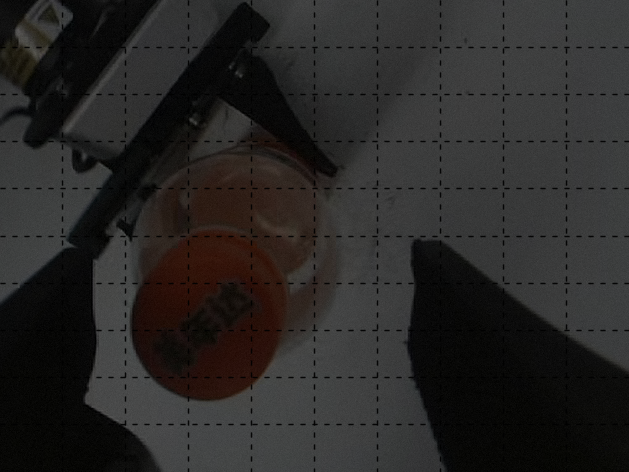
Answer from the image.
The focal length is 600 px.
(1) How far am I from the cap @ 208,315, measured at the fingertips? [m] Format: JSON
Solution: {"result_m": 0.015}
